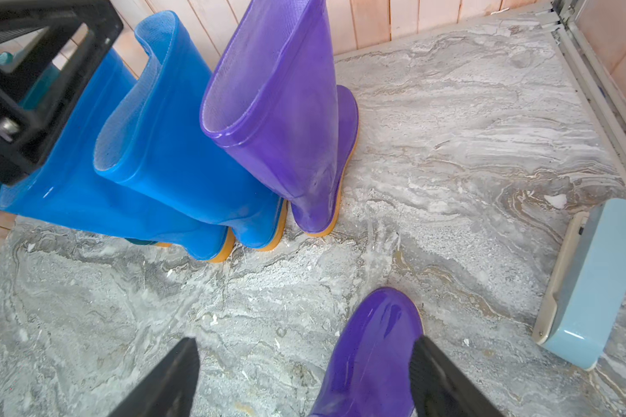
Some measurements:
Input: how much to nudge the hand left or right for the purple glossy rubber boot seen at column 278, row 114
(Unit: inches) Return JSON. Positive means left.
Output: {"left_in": 1}
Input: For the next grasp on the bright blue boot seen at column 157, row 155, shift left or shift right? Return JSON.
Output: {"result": "left"}
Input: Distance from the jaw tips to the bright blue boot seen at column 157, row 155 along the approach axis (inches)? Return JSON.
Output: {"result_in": 6}
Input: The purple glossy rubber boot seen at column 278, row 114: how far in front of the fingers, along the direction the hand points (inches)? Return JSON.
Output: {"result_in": 6}
